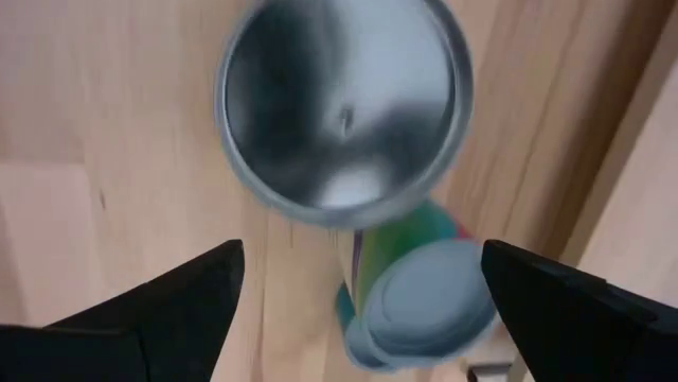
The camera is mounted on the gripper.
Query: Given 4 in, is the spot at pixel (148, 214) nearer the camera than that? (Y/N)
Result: N
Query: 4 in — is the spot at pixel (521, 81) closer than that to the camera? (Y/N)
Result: N
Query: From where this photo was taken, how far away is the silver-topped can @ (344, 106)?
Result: around 3.8 in
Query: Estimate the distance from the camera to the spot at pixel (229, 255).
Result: around 3.7 in
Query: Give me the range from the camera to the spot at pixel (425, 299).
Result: around 6.1 in
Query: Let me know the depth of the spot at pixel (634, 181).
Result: around 7.5 in
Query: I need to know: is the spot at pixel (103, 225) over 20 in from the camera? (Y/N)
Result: N
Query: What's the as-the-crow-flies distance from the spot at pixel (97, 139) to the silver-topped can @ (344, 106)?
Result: around 5.7 in
